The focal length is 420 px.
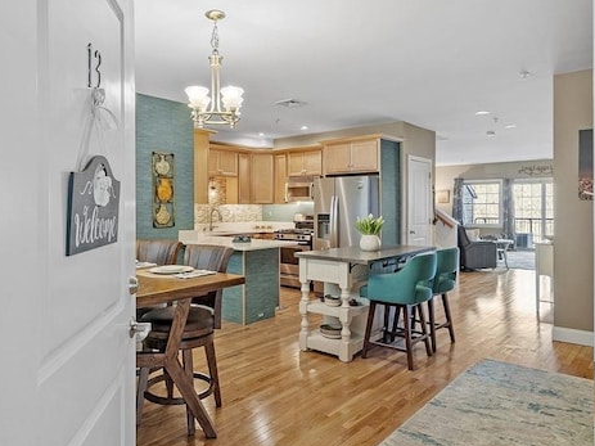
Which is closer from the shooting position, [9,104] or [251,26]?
[9,104]

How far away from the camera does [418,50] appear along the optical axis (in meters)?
3.46

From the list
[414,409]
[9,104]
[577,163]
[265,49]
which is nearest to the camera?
[9,104]

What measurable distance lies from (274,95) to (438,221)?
196 inches

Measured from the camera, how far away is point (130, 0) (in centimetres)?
131

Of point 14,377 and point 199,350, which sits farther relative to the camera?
point 199,350

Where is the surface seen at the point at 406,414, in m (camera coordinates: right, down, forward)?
(0.67, 1.18, 2.66)

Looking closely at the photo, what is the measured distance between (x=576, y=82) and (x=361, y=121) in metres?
2.78

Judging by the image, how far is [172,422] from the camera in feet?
8.24

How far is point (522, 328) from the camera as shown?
466 centimetres

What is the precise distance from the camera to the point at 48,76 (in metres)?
0.75

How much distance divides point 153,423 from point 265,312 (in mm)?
2417

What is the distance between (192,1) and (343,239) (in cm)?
407

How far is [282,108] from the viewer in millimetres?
5378

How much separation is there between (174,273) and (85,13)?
1.73 m

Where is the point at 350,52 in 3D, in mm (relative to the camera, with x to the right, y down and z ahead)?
(432, -1420, 3467)

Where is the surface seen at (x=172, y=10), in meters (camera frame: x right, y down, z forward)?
(-0.82, -1.39, 2.68)

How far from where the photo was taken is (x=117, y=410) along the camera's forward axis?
3.91 ft

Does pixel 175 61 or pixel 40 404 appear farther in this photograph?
pixel 175 61

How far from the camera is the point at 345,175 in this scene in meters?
6.38

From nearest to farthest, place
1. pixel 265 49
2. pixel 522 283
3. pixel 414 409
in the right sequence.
pixel 414 409
pixel 265 49
pixel 522 283

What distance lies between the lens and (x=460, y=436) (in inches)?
95.6

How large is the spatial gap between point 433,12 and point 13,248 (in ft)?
9.51
